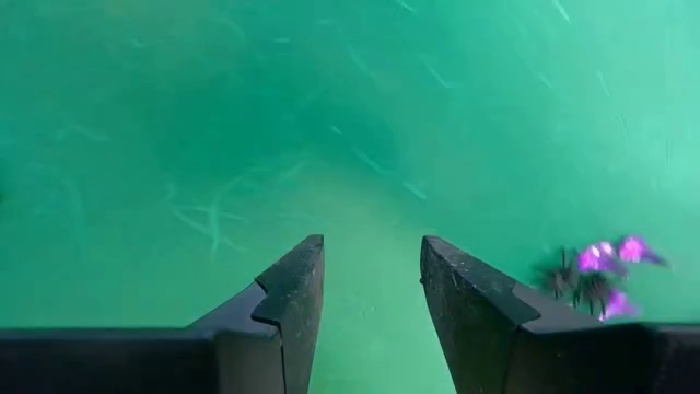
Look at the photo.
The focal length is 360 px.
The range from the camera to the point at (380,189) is 16.4 cm.
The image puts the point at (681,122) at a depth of 18.7 cm.
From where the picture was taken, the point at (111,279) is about 15.2 cm away.
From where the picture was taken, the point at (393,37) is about 14.5 cm away.
